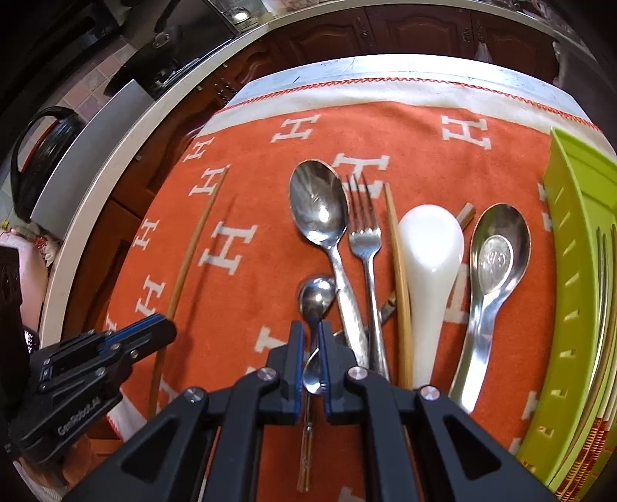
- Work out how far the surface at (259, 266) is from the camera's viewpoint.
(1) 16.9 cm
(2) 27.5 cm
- (1) 16.9 cm
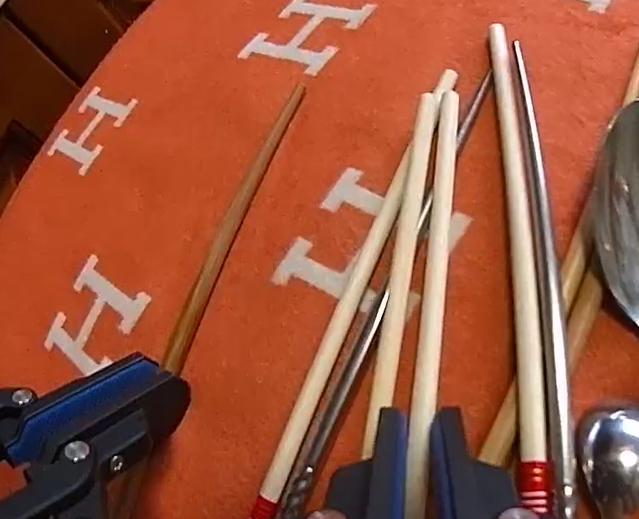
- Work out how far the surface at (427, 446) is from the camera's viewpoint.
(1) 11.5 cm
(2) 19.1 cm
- (1) 11.5 cm
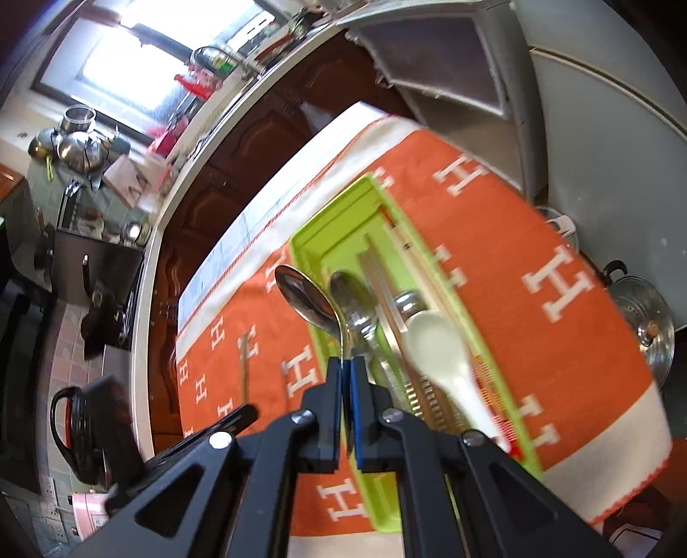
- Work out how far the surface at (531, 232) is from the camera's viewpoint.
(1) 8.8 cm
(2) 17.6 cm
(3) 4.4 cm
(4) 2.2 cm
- (2) 17.6 cm
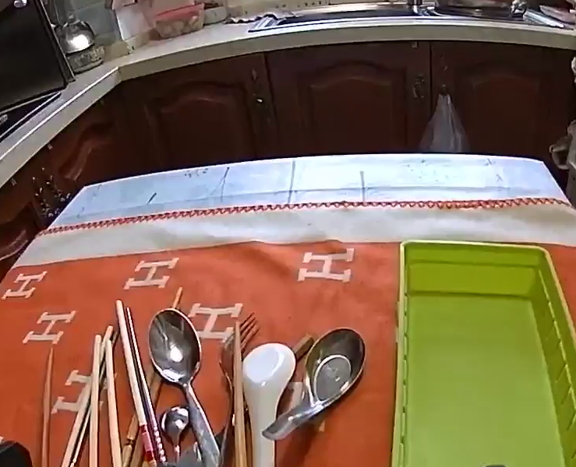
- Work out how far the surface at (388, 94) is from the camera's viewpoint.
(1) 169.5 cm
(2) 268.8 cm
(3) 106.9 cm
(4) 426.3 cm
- (3) 106.9 cm
